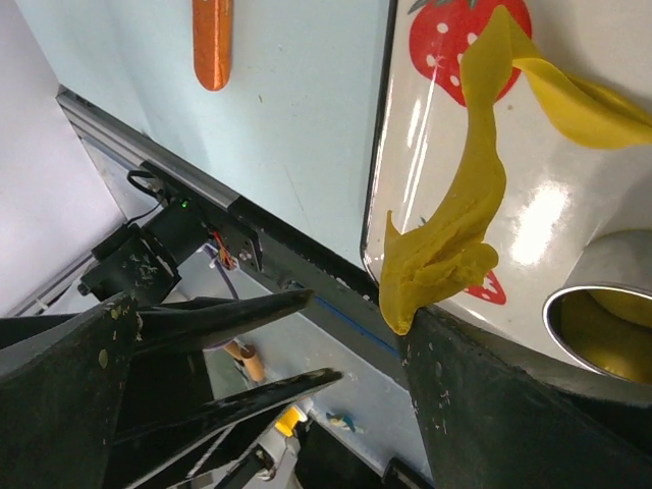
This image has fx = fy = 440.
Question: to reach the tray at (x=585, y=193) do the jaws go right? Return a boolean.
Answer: true

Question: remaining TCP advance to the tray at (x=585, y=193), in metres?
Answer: 0.052 metres

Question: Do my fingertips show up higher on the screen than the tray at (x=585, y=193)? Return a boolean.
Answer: false

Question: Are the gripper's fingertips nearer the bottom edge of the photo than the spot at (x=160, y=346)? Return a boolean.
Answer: false

